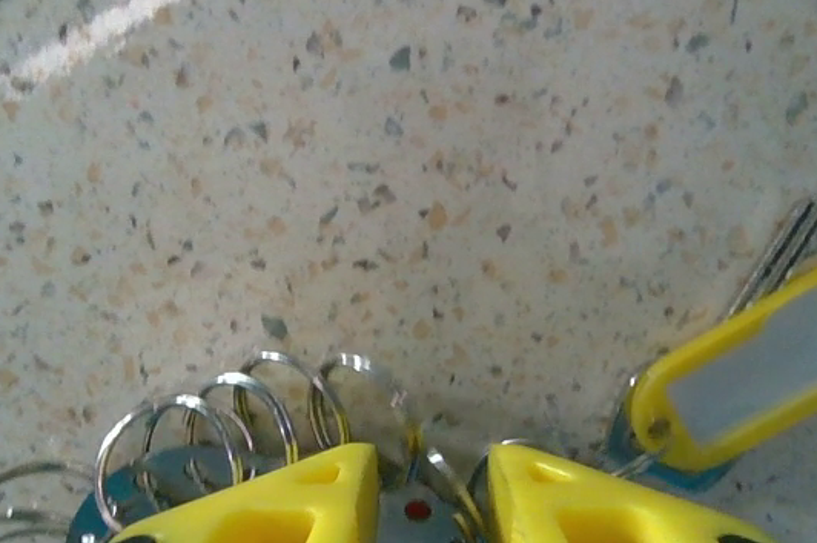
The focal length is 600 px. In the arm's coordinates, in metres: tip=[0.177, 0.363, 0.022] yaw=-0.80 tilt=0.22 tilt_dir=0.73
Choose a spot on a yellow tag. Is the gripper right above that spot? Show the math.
Yellow tag: at (771, 362)
Going straight down, the gripper lands at: (431, 433)
Offset right in the image ≈ 0.058 m
Offset up in the image ≈ 0.012 m
Image right, in the arm's axes = (cos(yaw), sin(yaw)) = (cos(-0.80), sin(-0.80)) = (0.697, -0.717)
Image up, in the arm's axes = (-sin(yaw), cos(yaw)) = (0.717, 0.697)
Move = offset right * image right + offset up * image up = 0.058 * (0.697, -0.717) + 0.012 * (0.717, 0.697) = (0.049, -0.033) m
Goal = tip + move = (0.177, 0.363) + (0.049, -0.033) = (0.226, 0.330) m
Length of the move = sqrt(0.049^2 + (-0.033)^2) = 0.059 m
Lined up (within 0.02 m)? 0.059 >= 0.02, so no
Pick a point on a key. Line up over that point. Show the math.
Key: at (790, 243)
Going straight down, the gripper lands at: (431, 433)
Offset right in the image ≈ 0.058 m
Offset up in the image ≈ 0.033 m
Image right, in the arm's axes = (cos(yaw), sin(yaw)) = (cos(-0.80), sin(-0.80)) = (0.697, -0.717)
Image up, in the arm's axes = (-sin(yaw), cos(yaw)) = (0.717, 0.697)
Move = offset right * image right + offset up * image up = 0.058 * (0.697, -0.717) + 0.033 * (0.717, 0.697) = (0.064, -0.019) m
Goal = tip + move = (0.177, 0.363) + (0.064, -0.019) = (0.241, 0.344) m
Length of the move = sqrt(0.064^2 + (-0.019)^2) = 0.067 m
Lined up already (within 0.02 m)? 0.067 >= 0.02, so no
